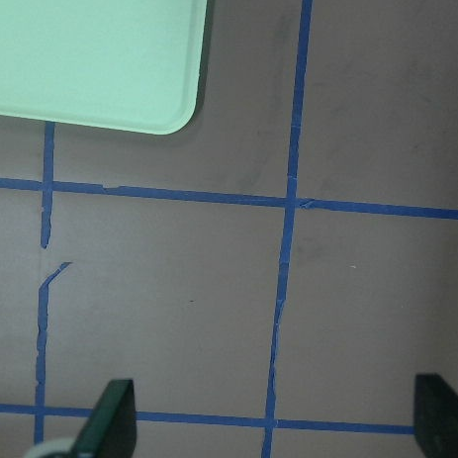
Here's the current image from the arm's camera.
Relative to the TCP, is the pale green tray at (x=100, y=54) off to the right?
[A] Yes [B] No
B
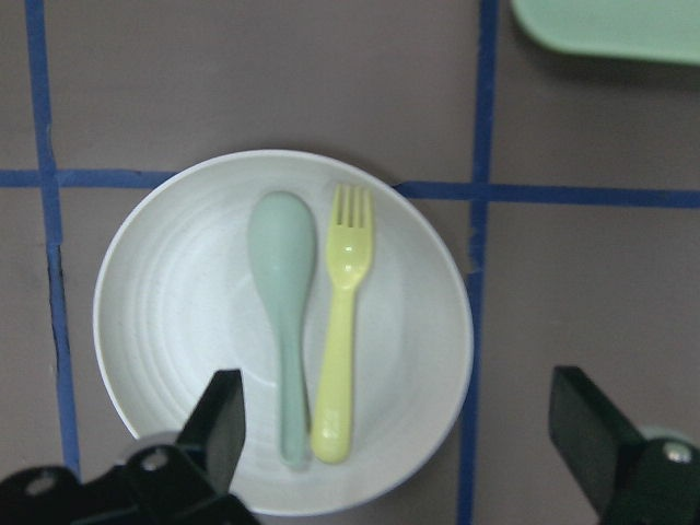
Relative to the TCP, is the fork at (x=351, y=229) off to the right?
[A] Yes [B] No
B
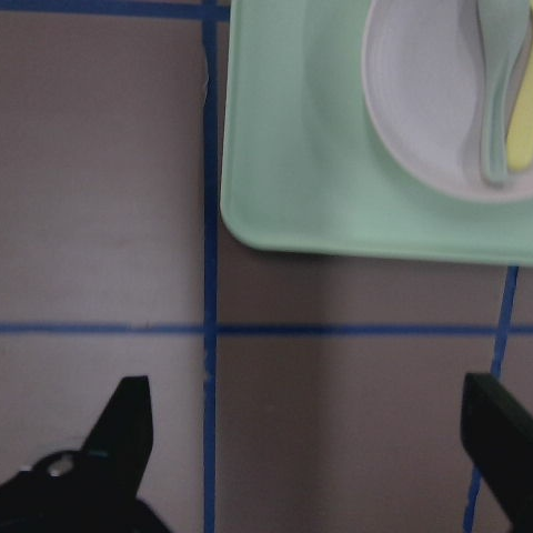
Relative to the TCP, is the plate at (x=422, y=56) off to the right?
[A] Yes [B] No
A
